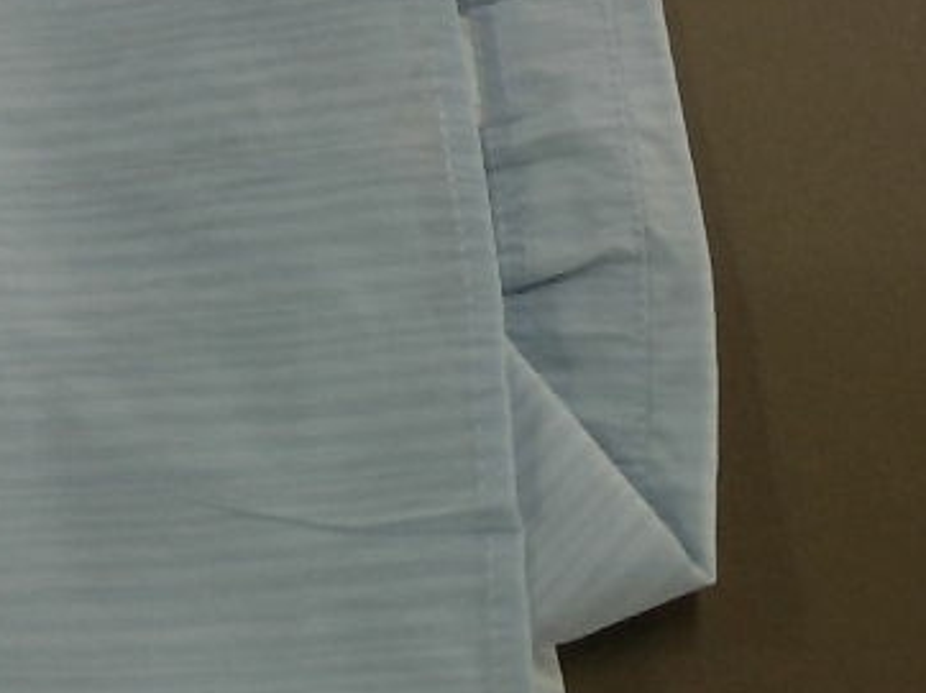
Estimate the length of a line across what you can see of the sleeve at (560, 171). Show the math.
Real span ~ 4.2 cm
Opposite edges: (488, 180), (689, 155)
Span in the image = sqrt((689 - 488)**2 + (180 - 155)**2) = 203 px
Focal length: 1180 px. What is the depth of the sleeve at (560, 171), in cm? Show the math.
Distance = focal length * real span / span in the image = 1180 * 4.2 / 203 = 24.4 cm
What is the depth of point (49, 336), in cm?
24.7
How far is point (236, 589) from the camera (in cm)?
23.8
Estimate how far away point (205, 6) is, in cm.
25.7
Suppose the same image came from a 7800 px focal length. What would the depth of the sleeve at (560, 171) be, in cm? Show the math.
Distance = focal length * real span / span in the image = 7800 * 4.2 / 203 = 161.4 cm
